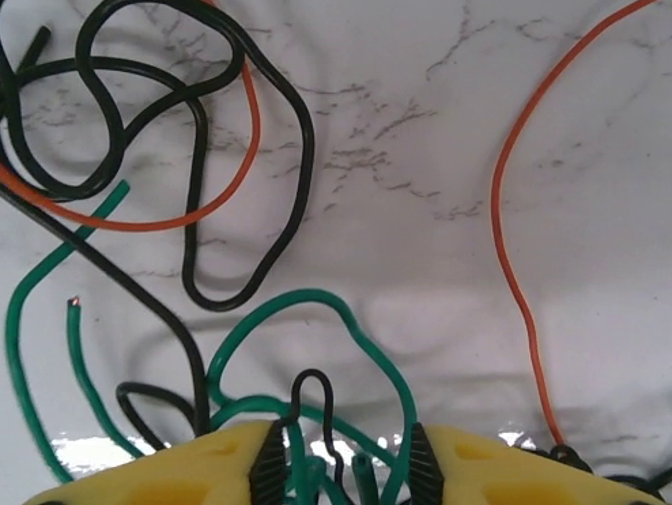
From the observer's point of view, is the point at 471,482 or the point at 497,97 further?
the point at 497,97

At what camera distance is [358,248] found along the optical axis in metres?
0.129

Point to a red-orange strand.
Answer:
(497, 198)

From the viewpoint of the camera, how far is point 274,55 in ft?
0.399

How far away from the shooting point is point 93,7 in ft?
0.401

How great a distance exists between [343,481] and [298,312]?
0.153ft

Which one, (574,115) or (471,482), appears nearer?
(471,482)

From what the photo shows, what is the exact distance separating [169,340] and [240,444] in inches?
2.45

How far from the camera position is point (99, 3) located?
114 millimetres

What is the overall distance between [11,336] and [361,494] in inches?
3.79

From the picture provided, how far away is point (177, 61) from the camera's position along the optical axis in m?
0.123

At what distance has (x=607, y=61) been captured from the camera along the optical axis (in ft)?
0.385

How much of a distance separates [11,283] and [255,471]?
9.8cm

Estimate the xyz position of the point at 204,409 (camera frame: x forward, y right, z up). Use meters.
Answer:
(0.134, -0.033, -0.039)

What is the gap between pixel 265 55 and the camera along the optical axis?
12.2 centimetres

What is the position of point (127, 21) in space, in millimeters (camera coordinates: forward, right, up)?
(122, -48, 53)

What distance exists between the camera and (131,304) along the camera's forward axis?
135 millimetres
